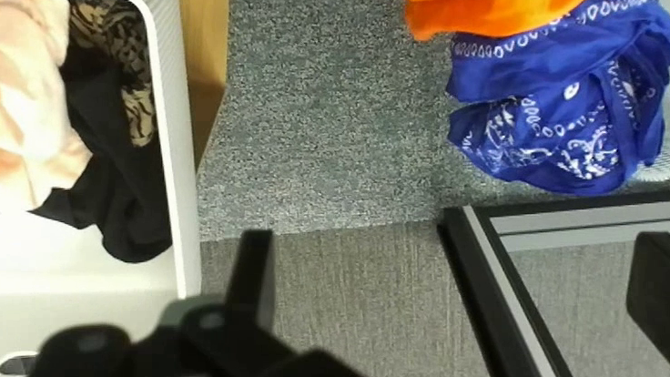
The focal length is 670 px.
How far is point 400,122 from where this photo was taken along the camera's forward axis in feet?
4.727

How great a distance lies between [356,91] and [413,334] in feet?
2.212

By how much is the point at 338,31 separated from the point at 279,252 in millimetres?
554

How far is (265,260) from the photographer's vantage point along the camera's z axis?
141 mm

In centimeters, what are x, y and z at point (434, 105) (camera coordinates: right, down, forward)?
(21.2, -17.8, 142.1)

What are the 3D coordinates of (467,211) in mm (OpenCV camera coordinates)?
(300, 52, 1522)

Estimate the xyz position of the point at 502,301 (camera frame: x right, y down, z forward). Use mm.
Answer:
(331, 223, 1331)

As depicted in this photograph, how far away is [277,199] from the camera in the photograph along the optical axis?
153.3 cm

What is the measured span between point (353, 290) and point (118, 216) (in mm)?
1109

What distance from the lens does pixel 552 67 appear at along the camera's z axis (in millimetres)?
530

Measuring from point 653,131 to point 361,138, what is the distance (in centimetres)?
91.4

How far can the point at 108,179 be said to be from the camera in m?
0.579

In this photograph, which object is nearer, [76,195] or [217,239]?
[76,195]

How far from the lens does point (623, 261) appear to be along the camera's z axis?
162.1cm

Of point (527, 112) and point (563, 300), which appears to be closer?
point (527, 112)

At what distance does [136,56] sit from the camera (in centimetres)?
49.8

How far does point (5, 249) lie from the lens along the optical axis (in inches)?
29.08

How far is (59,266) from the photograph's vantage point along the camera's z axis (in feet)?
2.462

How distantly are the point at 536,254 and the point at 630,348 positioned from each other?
1.325 feet

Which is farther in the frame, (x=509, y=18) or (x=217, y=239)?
(x=217, y=239)

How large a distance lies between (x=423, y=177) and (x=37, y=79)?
1.116 m
